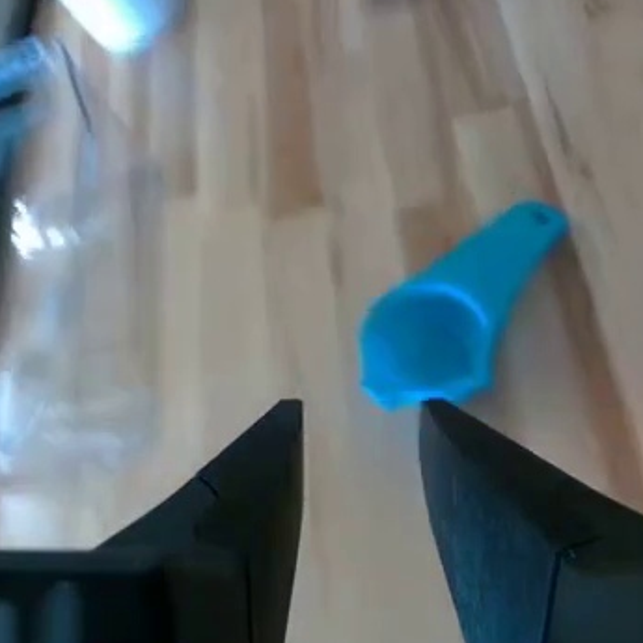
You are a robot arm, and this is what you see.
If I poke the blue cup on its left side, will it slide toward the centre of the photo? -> no
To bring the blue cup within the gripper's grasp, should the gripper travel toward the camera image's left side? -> no
